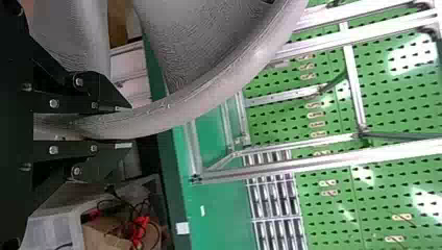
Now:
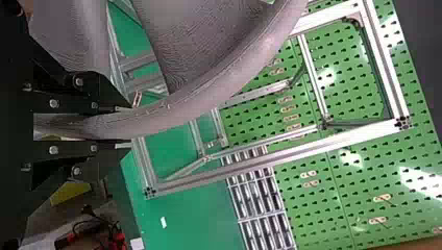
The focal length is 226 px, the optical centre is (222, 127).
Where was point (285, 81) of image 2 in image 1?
[316, 87]
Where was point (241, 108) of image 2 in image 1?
[267, 109]
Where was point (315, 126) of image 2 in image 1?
[350, 135]
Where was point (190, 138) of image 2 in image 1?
[221, 131]
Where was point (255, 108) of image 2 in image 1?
[282, 111]
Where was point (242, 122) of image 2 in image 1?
[267, 123]
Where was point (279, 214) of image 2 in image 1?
[295, 218]
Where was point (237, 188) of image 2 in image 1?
[255, 187]
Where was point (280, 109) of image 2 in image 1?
[307, 115]
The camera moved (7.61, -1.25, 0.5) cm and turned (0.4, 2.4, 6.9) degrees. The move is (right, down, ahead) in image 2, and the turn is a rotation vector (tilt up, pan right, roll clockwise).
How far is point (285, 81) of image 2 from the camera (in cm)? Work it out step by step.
In image 1: (316, 87)
Lens distortion: small
With the camera's turn undone = (316, 87) rotated by (-0.4, -2.4, -6.9) degrees = (300, 79)
Shift in x = 300 - 285 = 15 px
Pixels from centre = 300 - 222 = 78 px
Depth = (focal length · move right - pixels from centre · move ahead) / shift = (226 · 7.61 - 78 · 0.5) / 15 = (1719.86 - 39) / 15 = 1680.86 / 15 = 112.1 cm
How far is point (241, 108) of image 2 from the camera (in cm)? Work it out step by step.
In image 1: (267, 109)
Lens distortion: small
With the camera's turn undone = (267, 109) rotated by (-0.4, -2.4, -6.9) degrees = (255, 106)
Shift in x = 255 - 241 = 14 px
Pixels from centre = 255 - 222 = 33 px
Depth = (focal length · move right - pixels from centre · move ahead) / shift = (226 · 7.61 - 33 · 0.5) / 14 = (1719.86 - 16.5) / 14 = 1703.36 / 14 = 121.7 cm
